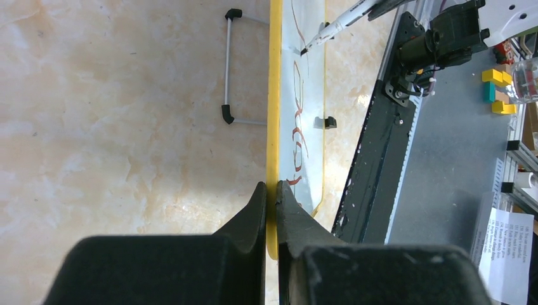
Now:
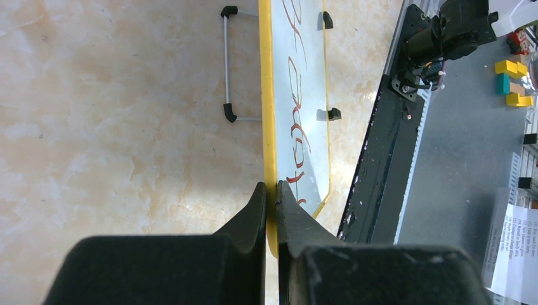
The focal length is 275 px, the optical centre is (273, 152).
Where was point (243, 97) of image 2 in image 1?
[241, 99]
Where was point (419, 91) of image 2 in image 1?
[411, 97]
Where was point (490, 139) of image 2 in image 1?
[476, 145]
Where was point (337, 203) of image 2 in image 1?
[330, 205]
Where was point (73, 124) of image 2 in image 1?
[69, 123]
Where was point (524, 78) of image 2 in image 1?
[508, 87]
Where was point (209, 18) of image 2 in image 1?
[208, 18]
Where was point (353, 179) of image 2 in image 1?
[346, 182]
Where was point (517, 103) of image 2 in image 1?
[502, 111]
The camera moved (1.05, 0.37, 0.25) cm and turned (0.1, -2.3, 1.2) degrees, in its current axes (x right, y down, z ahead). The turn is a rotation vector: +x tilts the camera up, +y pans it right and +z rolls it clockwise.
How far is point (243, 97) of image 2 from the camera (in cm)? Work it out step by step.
In image 1: (241, 99)
Lens distortion: small
Without the rotation = (241, 99) rotated by (-0.1, 2.3, -1.2) degrees = (251, 100)
Disparity in x = 251 − 243 = 8 px, too small to triangulate
Estimated depth ≈ 37.6 cm
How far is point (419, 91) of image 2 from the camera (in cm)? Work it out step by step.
In image 1: (411, 97)
Lens distortion: small
Without the rotation = (411, 97) rotated by (-0.1, 2.3, -1.2) degrees = (424, 93)
Disparity in x = 424 − 419 = 5 px, too small to triangulate
Estimated depth ≈ 54.6 cm
